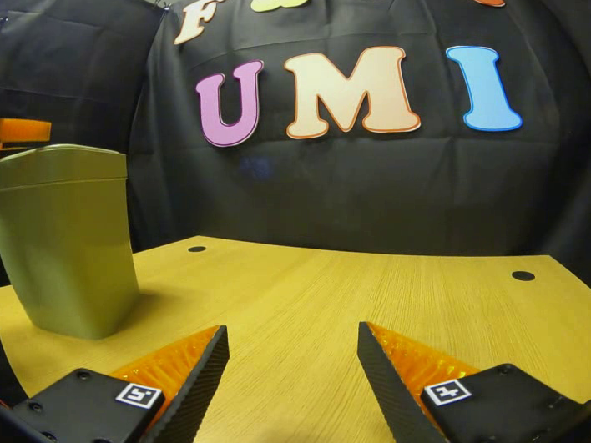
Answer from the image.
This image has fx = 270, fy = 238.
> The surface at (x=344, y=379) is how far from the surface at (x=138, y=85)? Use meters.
1.511
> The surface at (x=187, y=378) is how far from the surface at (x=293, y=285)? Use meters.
0.445
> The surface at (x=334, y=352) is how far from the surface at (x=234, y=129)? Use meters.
0.808
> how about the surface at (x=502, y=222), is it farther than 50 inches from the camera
no
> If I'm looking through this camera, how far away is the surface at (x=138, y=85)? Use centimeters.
99.8
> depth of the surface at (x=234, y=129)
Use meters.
0.832
